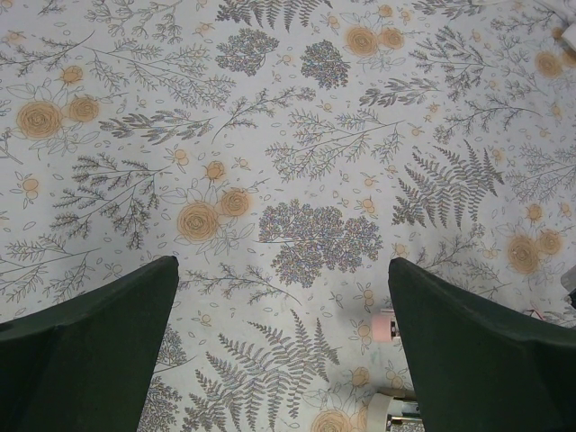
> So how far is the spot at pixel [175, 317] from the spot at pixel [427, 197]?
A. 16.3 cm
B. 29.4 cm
B
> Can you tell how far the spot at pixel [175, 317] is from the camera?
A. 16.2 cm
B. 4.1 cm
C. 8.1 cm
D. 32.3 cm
D
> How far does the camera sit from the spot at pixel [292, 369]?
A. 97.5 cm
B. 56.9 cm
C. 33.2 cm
C
